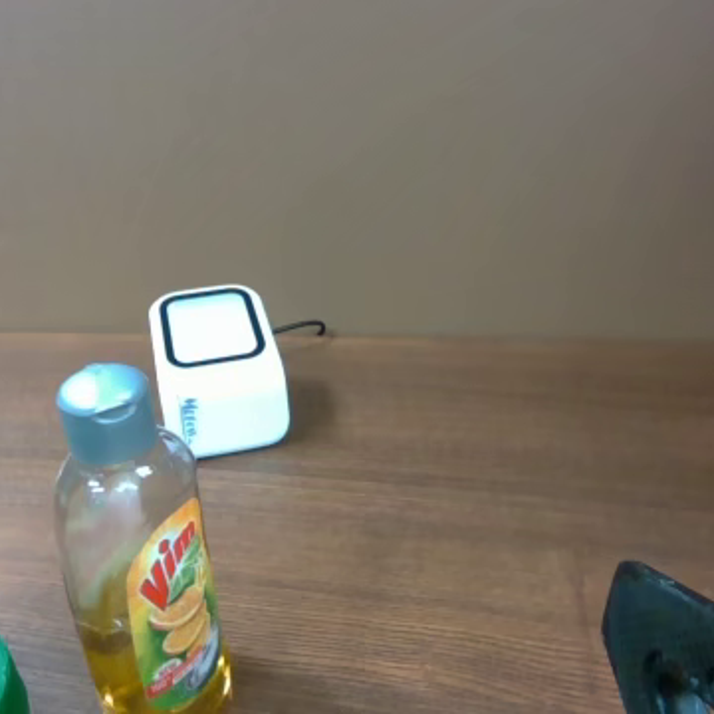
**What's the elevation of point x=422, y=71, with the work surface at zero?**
Roughly 9.4 inches.

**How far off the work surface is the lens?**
Roughly 10.3 inches.

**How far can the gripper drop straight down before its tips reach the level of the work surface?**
Roughly 7.5 inches.

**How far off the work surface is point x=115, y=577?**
Roughly 3.7 inches.

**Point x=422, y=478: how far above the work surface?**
Roughly 0.0 inches.

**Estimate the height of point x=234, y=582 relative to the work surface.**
Roughly 0.0 inches.

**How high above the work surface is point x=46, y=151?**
Roughly 7.5 inches.

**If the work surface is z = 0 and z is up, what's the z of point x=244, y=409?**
Roughly 1.4 inches.

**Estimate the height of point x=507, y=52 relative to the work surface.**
Roughly 9.8 inches.

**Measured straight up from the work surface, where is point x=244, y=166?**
Roughly 6.6 inches.

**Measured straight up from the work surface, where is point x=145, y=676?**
Roughly 1.8 inches.

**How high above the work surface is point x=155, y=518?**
Roughly 4.4 inches.

